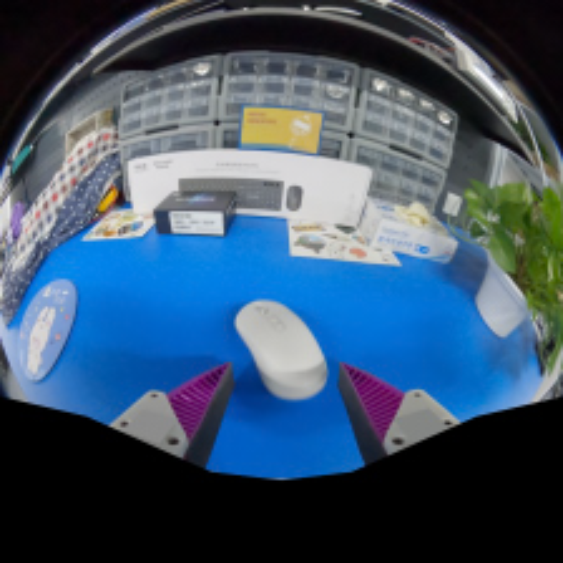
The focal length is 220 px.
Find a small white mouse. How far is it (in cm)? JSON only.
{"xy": [290, 363], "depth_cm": 18.0}
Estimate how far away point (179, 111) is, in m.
0.34
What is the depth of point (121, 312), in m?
0.23
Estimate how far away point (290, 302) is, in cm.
27.6
